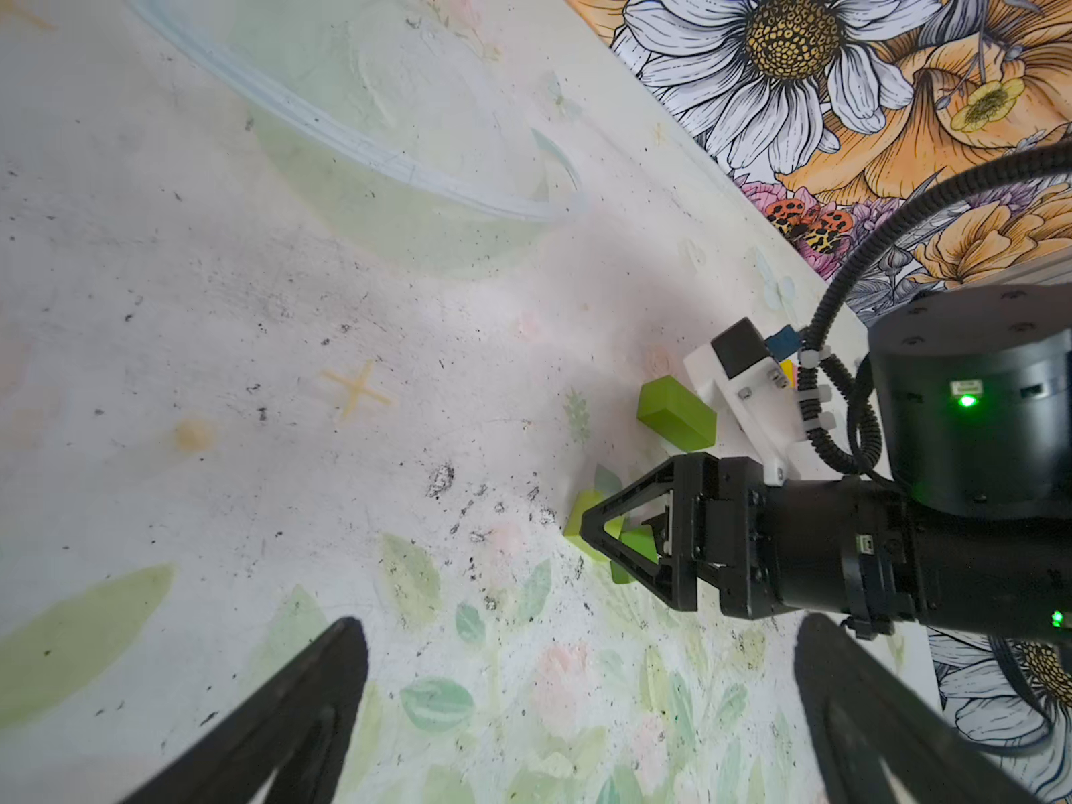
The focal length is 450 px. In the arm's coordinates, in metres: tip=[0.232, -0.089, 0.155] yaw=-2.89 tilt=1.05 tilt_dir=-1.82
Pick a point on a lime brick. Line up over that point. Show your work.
Lime brick: at (675, 414)
Going straight down, the gripper lands at: (365, 620)
Offset right in the image ~ 0.187 m
Offset up in the image ~ 0.121 m
Image right, in the arm's axes = (cos(yaw), sin(yaw)) = (cos(-2.89), sin(-2.89)) = (-0.969, -0.249)
Image up, in the arm's axes = (-sin(yaw), cos(yaw)) = (0.249, -0.969)
Move = offset right * image right + offset up * image up = 0.187 * (-0.969, -0.249) + 0.121 * (0.249, -0.969) = (-0.151, -0.164) m
New position = tip + move = (0.232, -0.089) + (-0.151, -0.164) = (0.081, -0.253) m
Length of the move = sqrt((-0.151)**2 + (-0.164)**2) = 0.223 m
Lined up before moving (within 0.02 m)? 0.223 >= 0.02, so no
